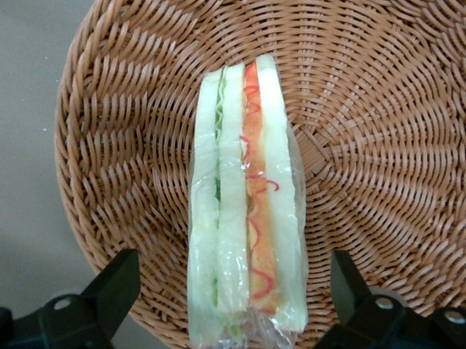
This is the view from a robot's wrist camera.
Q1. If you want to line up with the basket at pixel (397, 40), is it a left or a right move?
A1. Right.

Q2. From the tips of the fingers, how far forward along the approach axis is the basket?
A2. 6.5 cm.

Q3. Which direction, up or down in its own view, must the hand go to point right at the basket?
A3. Up.

